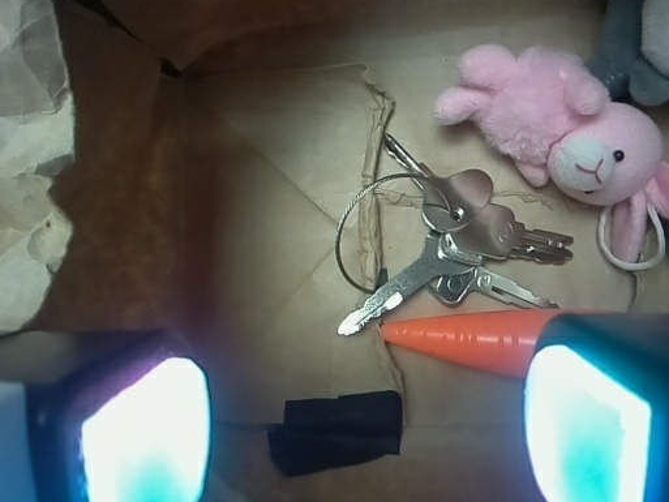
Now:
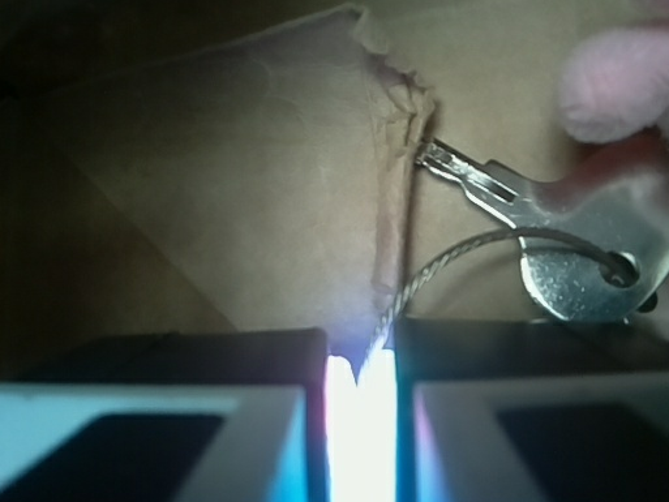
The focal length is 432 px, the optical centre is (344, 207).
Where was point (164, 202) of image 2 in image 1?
[268, 136]
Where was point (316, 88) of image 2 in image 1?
[342, 91]
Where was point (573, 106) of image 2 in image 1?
[435, 112]
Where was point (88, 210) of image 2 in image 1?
[228, 138]
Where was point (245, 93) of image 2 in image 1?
[309, 89]
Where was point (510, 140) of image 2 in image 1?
[422, 121]
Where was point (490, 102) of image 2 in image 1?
[416, 104]
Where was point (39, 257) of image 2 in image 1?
[200, 159]
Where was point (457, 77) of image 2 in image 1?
[403, 92]
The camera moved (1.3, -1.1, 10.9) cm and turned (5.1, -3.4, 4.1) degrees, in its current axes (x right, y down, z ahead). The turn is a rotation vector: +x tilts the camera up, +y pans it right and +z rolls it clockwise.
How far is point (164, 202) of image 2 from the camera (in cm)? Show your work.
Match in image 1: (268, 136)
Lens distortion: small
Corrected for the turn = (268, 136) rotated by (-5.1, 3.4, -4.1) degrees = (291, 180)
Disparity in x = 291 - 164 = 127 px
Pixels from centre = 291 - 344 = -53 px
Depth = (focal length · move right - pixels from centre · move ahead) / disparity = (432 · 1.3 - (-53) · 10.9) / 127 = (561.6 - (-577.7)) / 127 = 1139.3 / 127 = 9.0 cm
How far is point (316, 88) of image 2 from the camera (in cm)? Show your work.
Match in image 1: (342, 91)
Lens distortion: small
Corrected for the turn = (342, 91) rotated by (-5.1, 3.4, -4.1) degrees = (361, 131)
Disparity in x = 361 - 316 = 45 px
Pixels from centre = 361 - 344 = 17 px
Depth = (focal length · move right - pixels from centre · move ahead) / disparity = (432 · 1.3 - 17 · 10.9) / 45 = (561.6 - 185.3) / 45 = 376.3 / 45 = 8.4 cm
